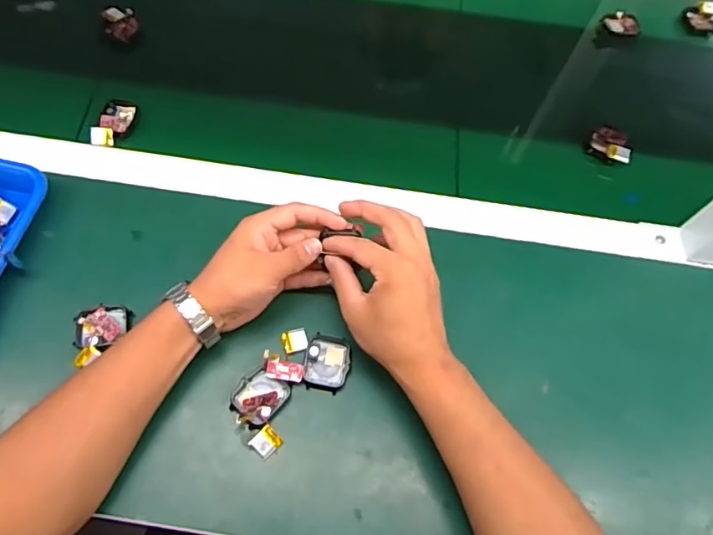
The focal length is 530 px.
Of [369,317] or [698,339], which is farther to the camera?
[698,339]

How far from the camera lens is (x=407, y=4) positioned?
40.68 inches

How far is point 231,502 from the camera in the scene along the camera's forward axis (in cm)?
40.0

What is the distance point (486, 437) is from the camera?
383 millimetres

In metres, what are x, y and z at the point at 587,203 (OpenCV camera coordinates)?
(0.257, -0.072, 0.623)

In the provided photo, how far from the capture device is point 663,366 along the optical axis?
0.483 meters

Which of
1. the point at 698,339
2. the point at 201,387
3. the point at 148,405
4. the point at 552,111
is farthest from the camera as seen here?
the point at 552,111

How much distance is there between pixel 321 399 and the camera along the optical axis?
1.458 feet

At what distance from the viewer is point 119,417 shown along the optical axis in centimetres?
37.1

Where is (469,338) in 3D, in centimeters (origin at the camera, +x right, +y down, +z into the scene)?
(10.0, 6.4, 48.6)

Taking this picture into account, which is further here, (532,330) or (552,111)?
(552,111)

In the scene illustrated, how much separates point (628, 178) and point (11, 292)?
61.8 cm

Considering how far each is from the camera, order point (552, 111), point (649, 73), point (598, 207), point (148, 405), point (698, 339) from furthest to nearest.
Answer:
point (552, 111) → point (649, 73) → point (598, 207) → point (698, 339) → point (148, 405)

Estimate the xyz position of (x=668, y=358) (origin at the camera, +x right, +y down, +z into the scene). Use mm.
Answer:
(269, 79, 487)

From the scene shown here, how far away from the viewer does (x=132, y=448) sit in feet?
1.279

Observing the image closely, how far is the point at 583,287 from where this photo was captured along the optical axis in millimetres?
511

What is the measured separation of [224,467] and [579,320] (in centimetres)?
33.5

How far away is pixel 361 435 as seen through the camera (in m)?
0.436

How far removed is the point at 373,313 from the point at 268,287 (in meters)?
0.087

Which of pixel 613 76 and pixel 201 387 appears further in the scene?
pixel 613 76

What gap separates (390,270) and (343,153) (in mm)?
280

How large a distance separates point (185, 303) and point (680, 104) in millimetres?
758

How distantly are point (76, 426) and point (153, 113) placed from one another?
348 mm
